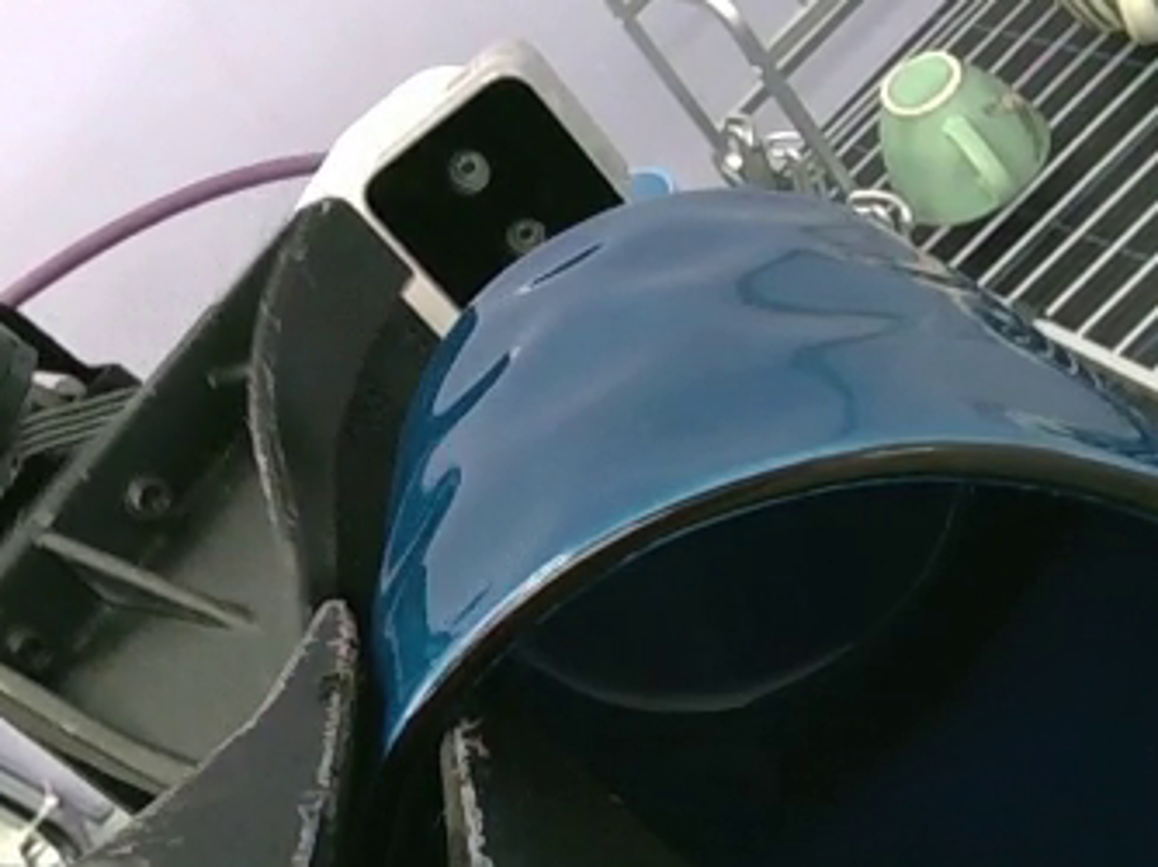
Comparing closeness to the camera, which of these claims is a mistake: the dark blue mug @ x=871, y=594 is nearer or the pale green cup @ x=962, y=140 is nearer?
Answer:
the pale green cup is nearer
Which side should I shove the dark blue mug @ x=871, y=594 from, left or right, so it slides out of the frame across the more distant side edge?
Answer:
right
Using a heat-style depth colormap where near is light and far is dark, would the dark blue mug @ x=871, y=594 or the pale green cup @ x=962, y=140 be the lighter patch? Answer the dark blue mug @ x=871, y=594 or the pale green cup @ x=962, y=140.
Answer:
the dark blue mug
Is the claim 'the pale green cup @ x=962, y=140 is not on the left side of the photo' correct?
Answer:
yes
